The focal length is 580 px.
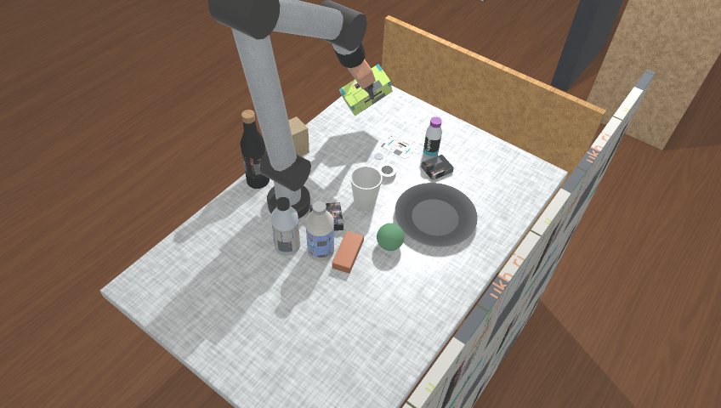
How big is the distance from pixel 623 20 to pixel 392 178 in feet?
4.93

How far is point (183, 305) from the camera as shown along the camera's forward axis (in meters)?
1.30

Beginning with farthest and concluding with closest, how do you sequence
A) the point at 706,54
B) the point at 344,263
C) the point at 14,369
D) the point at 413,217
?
the point at 706,54 → the point at 14,369 → the point at 413,217 → the point at 344,263

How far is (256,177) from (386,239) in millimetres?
383

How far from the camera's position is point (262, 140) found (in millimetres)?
1431

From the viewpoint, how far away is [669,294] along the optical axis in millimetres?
2177

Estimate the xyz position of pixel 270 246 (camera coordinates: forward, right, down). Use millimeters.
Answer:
(1408, -217, 104)

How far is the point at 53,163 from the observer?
2.51 m

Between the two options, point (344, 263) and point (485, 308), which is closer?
point (485, 308)

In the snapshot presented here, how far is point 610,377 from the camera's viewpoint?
1.96 metres

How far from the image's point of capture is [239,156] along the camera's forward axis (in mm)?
2570

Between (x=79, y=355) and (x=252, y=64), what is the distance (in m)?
1.38

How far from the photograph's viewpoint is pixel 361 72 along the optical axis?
1383mm

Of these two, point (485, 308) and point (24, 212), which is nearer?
point (485, 308)

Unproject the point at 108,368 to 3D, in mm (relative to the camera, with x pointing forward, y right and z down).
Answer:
(1922, -832, 543)

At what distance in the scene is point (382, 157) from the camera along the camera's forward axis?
5.292 feet

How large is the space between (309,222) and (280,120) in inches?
9.39

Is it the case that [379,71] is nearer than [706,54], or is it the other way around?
[379,71]

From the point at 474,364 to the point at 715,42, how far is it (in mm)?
1854

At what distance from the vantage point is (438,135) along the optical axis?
1.55 meters

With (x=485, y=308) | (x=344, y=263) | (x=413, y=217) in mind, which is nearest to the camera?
(x=485, y=308)

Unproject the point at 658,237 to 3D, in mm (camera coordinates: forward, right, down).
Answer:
(2351, 1202, 136)

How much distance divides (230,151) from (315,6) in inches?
59.99
